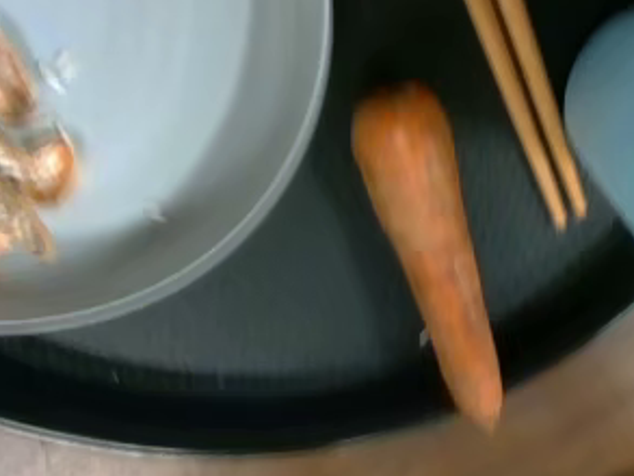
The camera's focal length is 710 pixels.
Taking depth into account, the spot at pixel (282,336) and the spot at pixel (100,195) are eight centimetres apart.
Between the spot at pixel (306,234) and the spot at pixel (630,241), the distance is twelve centimetres.
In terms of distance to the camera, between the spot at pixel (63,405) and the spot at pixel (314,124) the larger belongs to the spot at pixel (63,405).
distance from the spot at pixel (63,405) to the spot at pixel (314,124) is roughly thirteen centimetres
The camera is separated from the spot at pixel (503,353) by twenty-six centimetres.
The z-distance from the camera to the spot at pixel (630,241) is twenty-five centimetres.
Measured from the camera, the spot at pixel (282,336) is twenty-six centimetres away.
